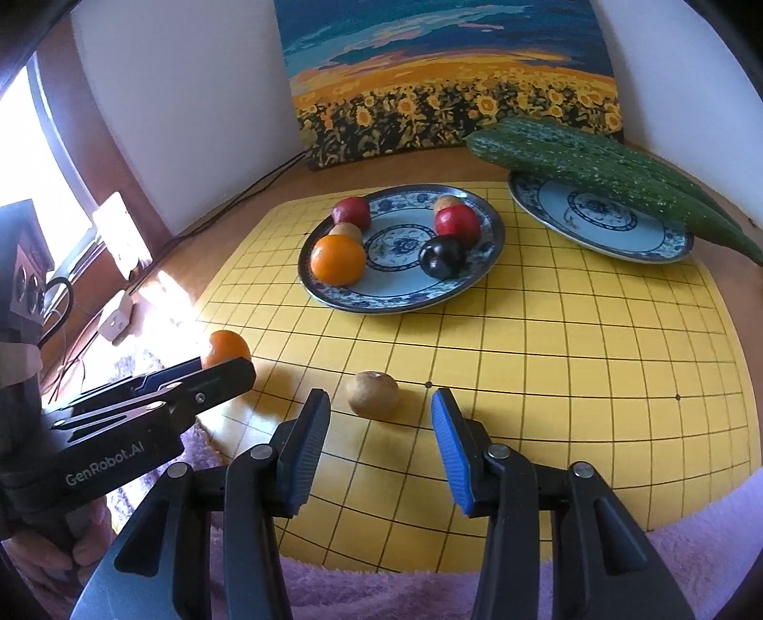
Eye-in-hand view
Destination is the sunflower painting. Moving the tan fruit near (372, 390) there: closer to the camera or farther from the camera?
=> farther
Looking at the sunflower painting, would the blue-patterned plate near (393, 285) have to come closer to the camera or go farther from it to end up there?
=> farther
Down or up in the picture: which way must the sunflower painting go to end up at the tan fruit near (372, 390)?
=> down
To drag the blue-patterned plate near (393, 285) across to the sunflower painting, does it go up or down in the image?
=> up
As seen in the frame, should the red fruit near (457, 220) be carried up or down to reach the sunflower painting?
=> up
